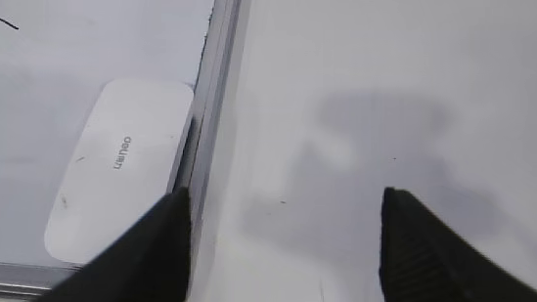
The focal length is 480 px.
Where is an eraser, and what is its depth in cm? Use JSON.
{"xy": [118, 170], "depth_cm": 29.1}
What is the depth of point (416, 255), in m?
0.094
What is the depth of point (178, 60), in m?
0.385
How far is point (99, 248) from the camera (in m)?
0.268
